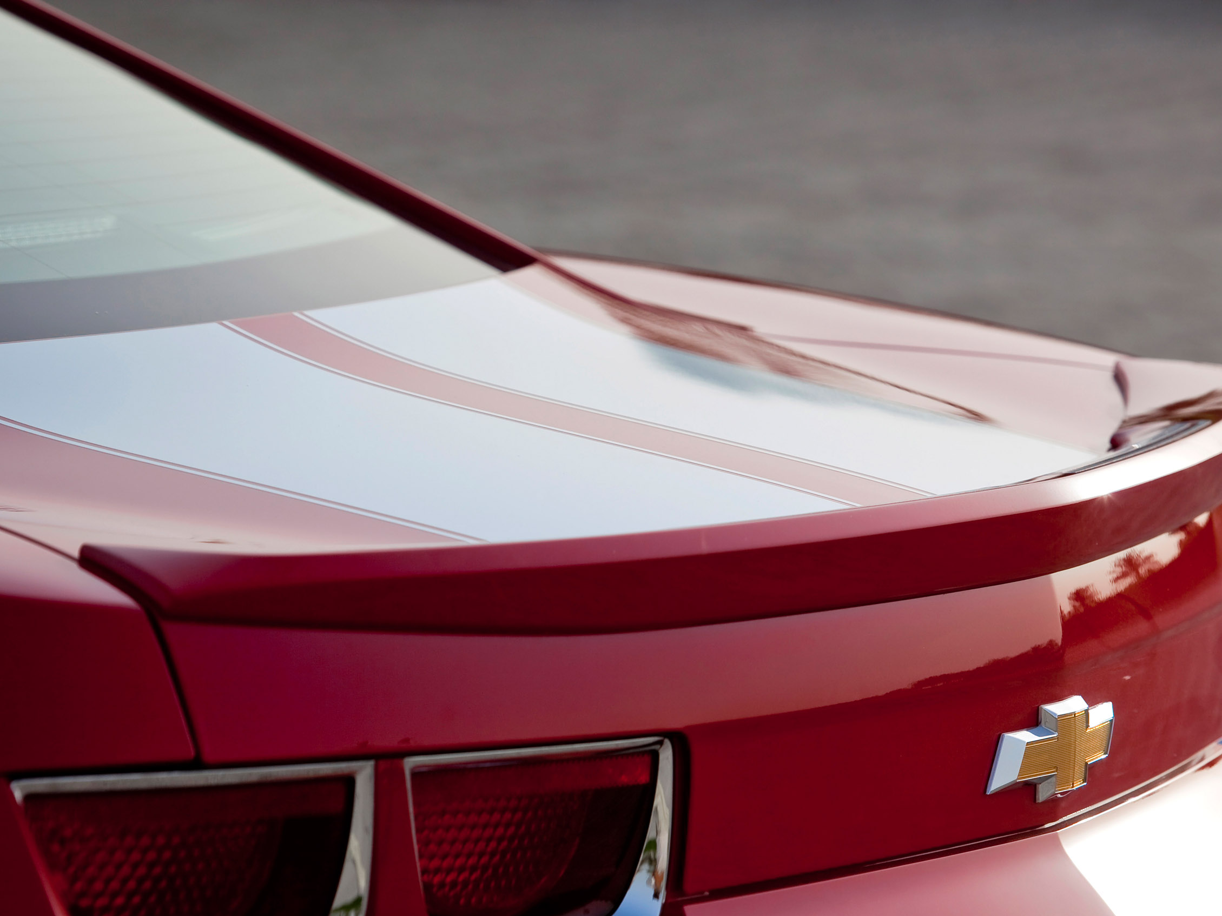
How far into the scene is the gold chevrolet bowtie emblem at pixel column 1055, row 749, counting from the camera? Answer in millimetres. 1864 mm
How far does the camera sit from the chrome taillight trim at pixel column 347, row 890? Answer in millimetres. 1679 mm
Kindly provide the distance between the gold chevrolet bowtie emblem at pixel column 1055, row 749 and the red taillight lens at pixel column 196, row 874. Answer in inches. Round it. 26 in
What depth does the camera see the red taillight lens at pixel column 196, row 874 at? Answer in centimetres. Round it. 166 cm
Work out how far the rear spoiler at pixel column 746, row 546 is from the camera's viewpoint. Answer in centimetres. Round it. 171 cm
